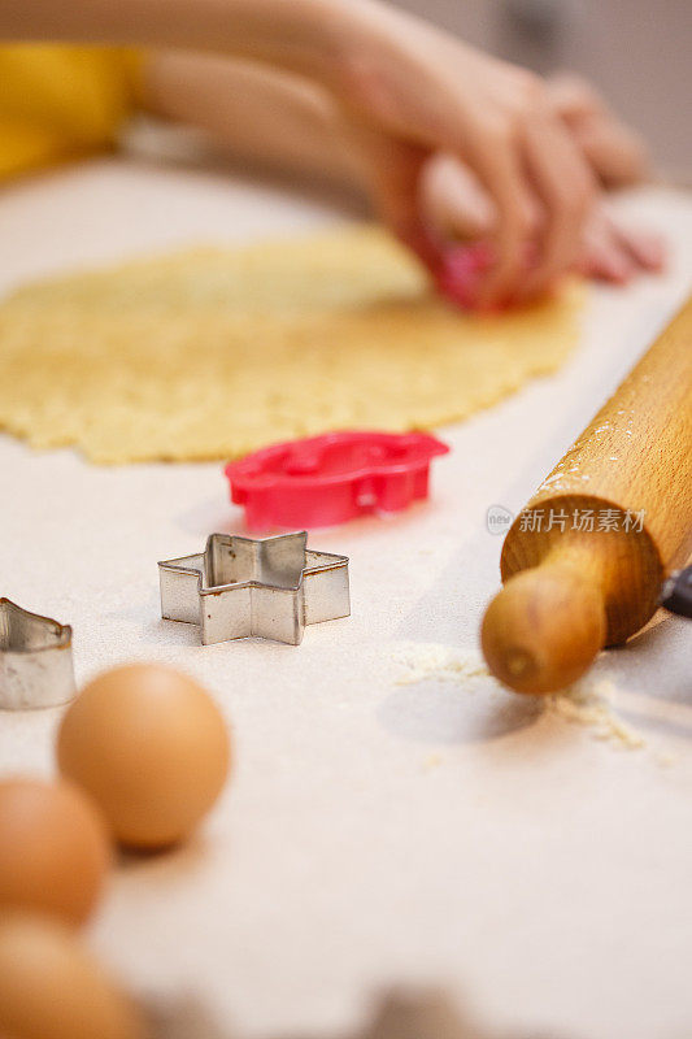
<question>How wide do my fingers need to spread to hold the brown egg at pixel 146,752? No need to be exact.</question>
<answer>Somewhere near 40 millimeters.</answer>
<question>Estimate the distance that separates the metal star cookie cutter at pixel 255,587 and the pink plastic cookie cutter at pixel 331,477. No need to be exact.</question>
<answer>I get 72 millimeters.</answer>
<question>How long is it, the metal star cookie cutter at pixel 255,587? No need to be exact.</question>
<answer>Roughly 51 millimeters.</answer>
